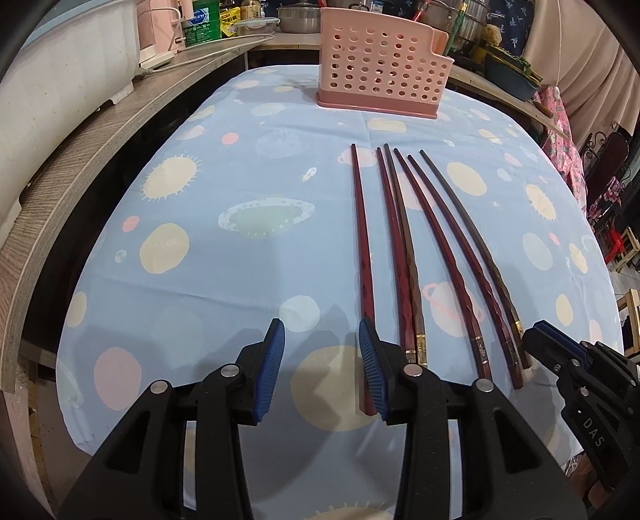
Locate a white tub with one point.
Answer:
(60, 72)

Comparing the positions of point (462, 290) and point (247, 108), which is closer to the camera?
point (462, 290)

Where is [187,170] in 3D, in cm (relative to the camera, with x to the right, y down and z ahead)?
(-13.5, -9.0, 21.2)

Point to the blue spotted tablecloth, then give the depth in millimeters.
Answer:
(239, 280), 156 millimeters

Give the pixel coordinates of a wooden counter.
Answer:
(80, 167)

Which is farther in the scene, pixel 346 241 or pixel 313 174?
pixel 313 174

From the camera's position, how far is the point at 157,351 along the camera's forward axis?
12.6cm

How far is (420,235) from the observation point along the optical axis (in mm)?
181

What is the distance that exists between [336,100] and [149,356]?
1.141 ft

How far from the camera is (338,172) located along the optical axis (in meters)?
0.213

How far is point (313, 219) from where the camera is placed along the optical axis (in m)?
0.184

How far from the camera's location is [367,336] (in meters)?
0.105

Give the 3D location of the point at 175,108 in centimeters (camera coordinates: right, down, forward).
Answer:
(-21.0, -21.9, 26.0)

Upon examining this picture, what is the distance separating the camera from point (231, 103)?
0.291 meters

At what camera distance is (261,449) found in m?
0.103

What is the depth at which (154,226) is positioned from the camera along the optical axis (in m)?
0.176

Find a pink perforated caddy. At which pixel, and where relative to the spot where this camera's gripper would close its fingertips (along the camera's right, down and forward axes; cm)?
(380,67), offset (7.6, -27.9, 10.6)

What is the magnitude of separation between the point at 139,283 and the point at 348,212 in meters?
0.173

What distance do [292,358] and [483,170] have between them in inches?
11.48

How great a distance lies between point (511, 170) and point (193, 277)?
395 millimetres

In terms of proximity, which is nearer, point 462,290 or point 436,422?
point 436,422
